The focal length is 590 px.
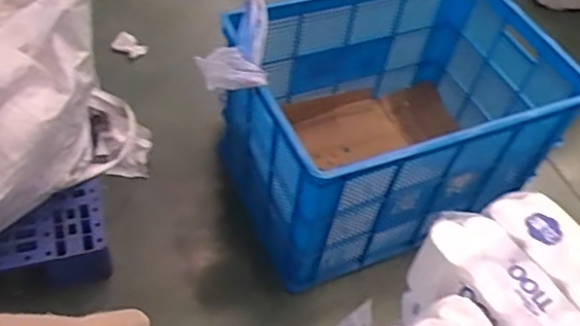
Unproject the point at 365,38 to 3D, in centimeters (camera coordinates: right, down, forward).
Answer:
(22.3, -36.7, 174.9)

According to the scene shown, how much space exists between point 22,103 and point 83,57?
191 mm

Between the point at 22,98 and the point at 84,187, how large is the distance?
0.915 feet

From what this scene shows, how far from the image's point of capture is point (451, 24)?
6.032 feet

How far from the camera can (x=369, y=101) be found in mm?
1970

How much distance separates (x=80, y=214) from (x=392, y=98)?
1082 millimetres

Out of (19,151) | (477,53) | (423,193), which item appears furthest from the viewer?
(477,53)

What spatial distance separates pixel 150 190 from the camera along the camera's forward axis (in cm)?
166.9

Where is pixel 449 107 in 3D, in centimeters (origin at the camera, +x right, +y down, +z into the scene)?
(52.0, -18.0, 193.4)

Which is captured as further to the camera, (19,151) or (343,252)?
(343,252)

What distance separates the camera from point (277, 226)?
4.810 ft

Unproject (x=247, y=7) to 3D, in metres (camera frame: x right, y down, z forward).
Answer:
(-0.103, -0.375, 1.432)

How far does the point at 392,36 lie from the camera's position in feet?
5.905

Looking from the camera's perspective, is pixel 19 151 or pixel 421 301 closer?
pixel 421 301

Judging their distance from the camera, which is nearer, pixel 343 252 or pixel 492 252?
pixel 492 252

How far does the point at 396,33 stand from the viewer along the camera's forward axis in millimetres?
1801

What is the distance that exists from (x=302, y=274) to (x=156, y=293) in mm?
368

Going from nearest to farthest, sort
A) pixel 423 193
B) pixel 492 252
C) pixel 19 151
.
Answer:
pixel 492 252 → pixel 19 151 → pixel 423 193

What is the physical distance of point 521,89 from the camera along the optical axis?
166.4 centimetres

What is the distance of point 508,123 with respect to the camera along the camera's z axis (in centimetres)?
138.7

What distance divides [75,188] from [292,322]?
2.049 ft

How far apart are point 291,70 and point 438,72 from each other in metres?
0.585

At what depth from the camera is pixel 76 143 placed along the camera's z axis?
1426 mm
